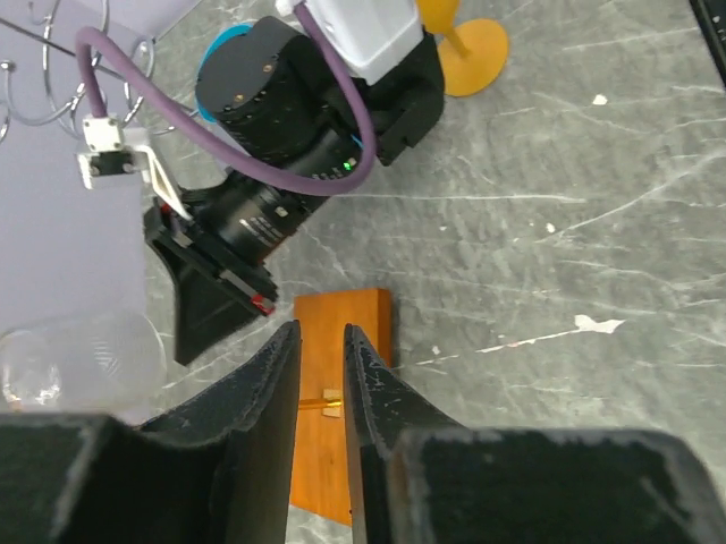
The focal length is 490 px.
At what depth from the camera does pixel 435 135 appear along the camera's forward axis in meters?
0.473

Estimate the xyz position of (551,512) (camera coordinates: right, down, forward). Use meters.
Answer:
(0.012, 0.015, 0.031)

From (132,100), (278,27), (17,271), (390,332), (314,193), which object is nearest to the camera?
(278,27)

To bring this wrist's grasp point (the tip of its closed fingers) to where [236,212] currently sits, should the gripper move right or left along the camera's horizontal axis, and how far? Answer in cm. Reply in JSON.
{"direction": "left", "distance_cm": 7.1}

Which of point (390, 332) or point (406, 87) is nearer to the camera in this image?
point (406, 87)

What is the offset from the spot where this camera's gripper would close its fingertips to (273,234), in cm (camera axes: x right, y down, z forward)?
(-4.8, -4.4, 18.2)

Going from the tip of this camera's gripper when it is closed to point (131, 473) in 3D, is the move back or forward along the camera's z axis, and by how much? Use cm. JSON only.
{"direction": "back", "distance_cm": 11.1}

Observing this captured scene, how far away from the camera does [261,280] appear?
0.334 m

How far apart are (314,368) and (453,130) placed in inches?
10.57

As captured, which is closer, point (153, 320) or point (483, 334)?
point (483, 334)

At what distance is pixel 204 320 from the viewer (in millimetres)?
323

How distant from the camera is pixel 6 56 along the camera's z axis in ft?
2.111

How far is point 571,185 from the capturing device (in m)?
0.396

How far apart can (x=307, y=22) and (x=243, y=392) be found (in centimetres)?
24.0

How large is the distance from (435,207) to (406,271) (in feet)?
0.214

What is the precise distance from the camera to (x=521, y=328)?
1.325 ft

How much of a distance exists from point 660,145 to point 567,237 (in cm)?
9.0

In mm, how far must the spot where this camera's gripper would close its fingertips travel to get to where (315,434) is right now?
365

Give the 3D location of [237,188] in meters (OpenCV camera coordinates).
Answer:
(-0.084, -0.056, 0.326)

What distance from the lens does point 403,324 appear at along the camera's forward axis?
46.6cm

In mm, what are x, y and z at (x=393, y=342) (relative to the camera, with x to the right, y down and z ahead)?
(28, 68, 470)

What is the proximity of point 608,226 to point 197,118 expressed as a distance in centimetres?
57.4

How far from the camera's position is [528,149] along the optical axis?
420 millimetres

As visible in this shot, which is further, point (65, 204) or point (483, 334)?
point (65, 204)

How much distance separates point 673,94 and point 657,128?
0.026 m

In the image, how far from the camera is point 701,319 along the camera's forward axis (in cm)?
33.7

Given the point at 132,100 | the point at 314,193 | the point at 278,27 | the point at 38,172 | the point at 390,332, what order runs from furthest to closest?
the point at 132,100 > the point at 38,172 > the point at 390,332 > the point at 314,193 > the point at 278,27
